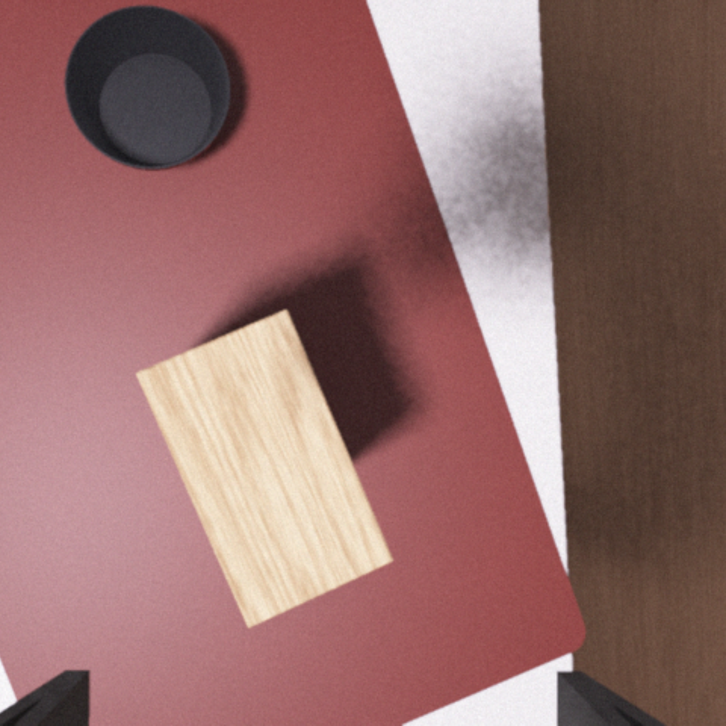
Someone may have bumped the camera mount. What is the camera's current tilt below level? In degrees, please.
80
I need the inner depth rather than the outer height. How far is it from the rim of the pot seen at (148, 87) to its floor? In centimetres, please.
4.1
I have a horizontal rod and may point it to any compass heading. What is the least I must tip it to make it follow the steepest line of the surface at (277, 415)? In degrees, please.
0
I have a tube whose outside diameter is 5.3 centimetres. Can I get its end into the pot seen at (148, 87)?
Yes.
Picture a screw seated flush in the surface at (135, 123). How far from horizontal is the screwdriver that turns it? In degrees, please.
90
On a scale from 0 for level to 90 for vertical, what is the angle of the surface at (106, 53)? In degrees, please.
69
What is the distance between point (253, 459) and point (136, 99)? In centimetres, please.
29.9
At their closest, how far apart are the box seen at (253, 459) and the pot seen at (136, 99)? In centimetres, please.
11.2
